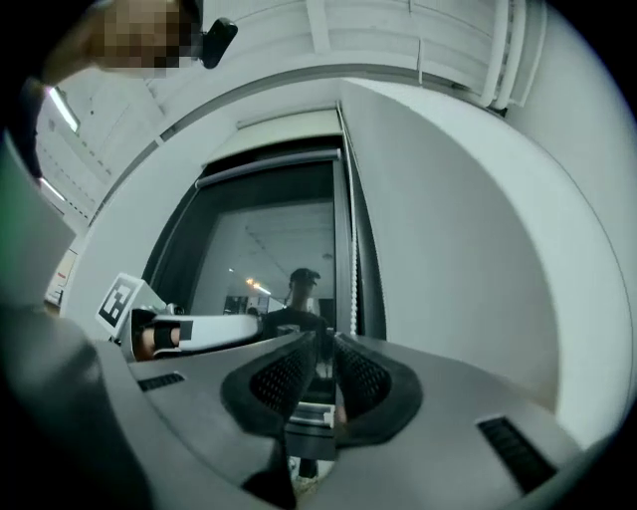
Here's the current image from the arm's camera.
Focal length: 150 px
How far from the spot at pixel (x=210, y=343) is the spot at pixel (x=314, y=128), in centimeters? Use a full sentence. In the real scene, the spot at pixel (x=314, y=128) and the spot at pixel (x=210, y=343) are separated by 88cm, point to point.
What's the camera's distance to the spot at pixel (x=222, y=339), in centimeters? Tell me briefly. The depth of the spot at pixel (x=222, y=339) is 11cm.
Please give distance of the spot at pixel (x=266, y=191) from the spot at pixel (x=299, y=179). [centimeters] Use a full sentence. The actual distance between the spot at pixel (x=266, y=191) and the spot at pixel (x=299, y=179) is close to 13cm.
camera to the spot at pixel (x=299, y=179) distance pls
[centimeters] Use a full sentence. The camera sees the spot at pixel (x=299, y=179) at a depth of 51cm.
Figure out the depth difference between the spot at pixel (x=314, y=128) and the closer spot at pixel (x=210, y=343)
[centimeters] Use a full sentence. Relative to the spot at pixel (x=210, y=343), the spot at pixel (x=314, y=128) is further back by 52cm.
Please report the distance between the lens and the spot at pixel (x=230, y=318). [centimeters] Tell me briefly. The spot at pixel (x=230, y=318) sits 12cm from the camera.
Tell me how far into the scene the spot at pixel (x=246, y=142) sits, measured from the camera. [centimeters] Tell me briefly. The depth of the spot at pixel (x=246, y=142) is 67cm.
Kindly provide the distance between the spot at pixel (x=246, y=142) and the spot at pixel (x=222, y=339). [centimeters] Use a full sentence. The 3D distance between the spot at pixel (x=246, y=142) and the spot at pixel (x=222, y=339) comes to 94cm.
